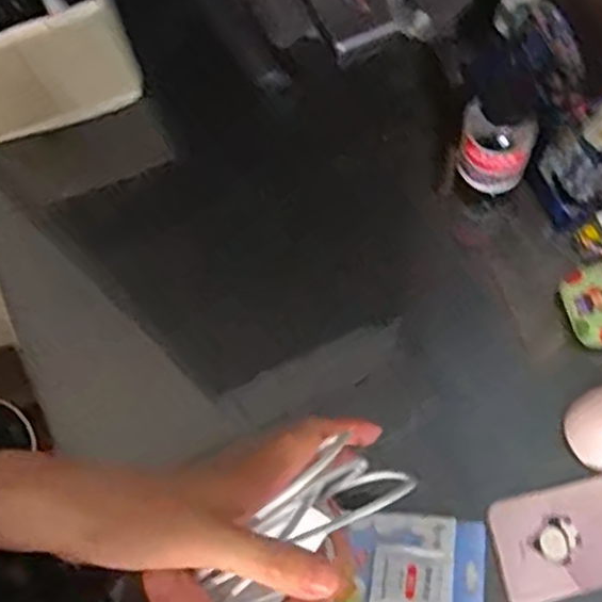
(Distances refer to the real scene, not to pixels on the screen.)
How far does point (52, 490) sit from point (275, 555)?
0.09m

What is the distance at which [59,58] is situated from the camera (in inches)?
25.64

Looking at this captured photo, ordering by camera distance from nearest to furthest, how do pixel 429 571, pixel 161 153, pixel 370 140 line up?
pixel 429 571, pixel 161 153, pixel 370 140

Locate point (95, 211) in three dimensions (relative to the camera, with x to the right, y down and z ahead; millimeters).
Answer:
(-215, -93, 865)

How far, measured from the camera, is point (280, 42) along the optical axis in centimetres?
83.4

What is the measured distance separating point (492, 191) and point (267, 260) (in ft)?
1.35

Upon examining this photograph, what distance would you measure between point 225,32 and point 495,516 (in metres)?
0.55

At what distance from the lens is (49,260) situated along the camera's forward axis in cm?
88.6

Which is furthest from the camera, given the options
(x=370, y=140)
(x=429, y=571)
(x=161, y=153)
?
(x=370, y=140)

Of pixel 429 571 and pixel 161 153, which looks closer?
pixel 429 571

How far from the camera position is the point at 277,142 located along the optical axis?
900 millimetres

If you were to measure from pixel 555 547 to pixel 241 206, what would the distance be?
1.814 ft

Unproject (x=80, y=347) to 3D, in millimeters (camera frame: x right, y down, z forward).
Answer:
(-260, 60, 961)

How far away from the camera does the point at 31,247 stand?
86.7 centimetres

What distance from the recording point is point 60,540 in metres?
0.32

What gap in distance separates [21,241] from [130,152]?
6.19 inches

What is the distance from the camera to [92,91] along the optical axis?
0.69 metres

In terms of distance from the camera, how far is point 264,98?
0.86 m

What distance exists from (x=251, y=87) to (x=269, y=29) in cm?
6.6

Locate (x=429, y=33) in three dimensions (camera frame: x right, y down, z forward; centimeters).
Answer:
(12.0, -23.9, 70.3)

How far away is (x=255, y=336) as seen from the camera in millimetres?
1038
